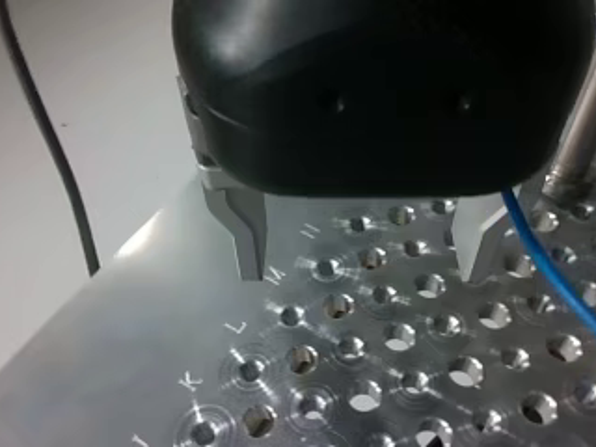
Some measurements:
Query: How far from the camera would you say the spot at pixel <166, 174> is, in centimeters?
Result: Approximately 21.8 cm
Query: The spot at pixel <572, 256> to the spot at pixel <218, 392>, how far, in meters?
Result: Approximately 0.114 m
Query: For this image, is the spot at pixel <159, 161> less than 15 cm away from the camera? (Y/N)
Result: N
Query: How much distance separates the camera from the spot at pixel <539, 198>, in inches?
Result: Approximately 7.3 in
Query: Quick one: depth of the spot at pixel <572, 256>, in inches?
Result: Approximately 6.8 in
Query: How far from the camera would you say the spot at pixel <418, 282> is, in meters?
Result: Approximately 0.170 m
